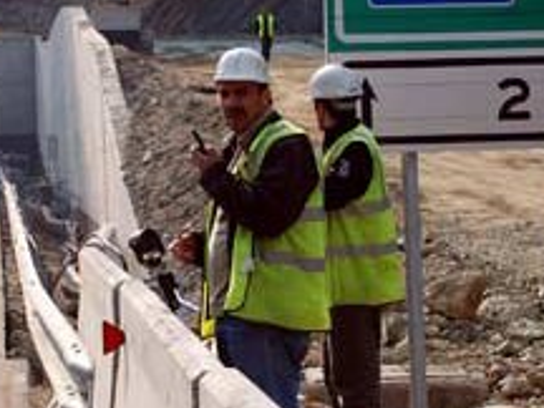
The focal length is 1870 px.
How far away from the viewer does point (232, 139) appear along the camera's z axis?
774cm

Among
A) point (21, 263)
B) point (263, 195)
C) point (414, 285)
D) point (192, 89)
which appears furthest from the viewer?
point (192, 89)

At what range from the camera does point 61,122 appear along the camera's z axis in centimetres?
4119

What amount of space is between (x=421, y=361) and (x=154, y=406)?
4495 mm

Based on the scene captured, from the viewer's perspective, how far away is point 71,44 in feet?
121

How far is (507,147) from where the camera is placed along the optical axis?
11306 mm

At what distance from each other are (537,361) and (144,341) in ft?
24.4

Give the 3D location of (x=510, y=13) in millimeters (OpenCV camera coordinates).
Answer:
(1438, -1150, 11378)

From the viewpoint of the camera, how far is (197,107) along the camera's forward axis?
103ft

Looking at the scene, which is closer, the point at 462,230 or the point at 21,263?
the point at 21,263

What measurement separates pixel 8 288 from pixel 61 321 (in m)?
11.3

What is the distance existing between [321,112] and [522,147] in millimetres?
3602

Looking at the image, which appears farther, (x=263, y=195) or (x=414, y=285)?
(x=414, y=285)

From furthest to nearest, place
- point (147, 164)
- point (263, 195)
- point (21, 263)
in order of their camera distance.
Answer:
point (147, 164)
point (21, 263)
point (263, 195)

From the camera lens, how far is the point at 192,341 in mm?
6059

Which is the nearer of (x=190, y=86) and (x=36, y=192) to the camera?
(x=190, y=86)

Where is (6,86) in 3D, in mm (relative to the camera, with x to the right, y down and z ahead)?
(-8737, -3850, 61284)

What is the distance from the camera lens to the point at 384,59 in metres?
11.1

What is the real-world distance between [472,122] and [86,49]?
22.0 m

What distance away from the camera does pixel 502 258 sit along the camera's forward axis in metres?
18.1

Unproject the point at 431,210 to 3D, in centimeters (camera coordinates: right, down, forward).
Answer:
(195, 8, 2293)

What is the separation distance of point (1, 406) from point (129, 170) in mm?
14720

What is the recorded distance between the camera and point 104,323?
802cm
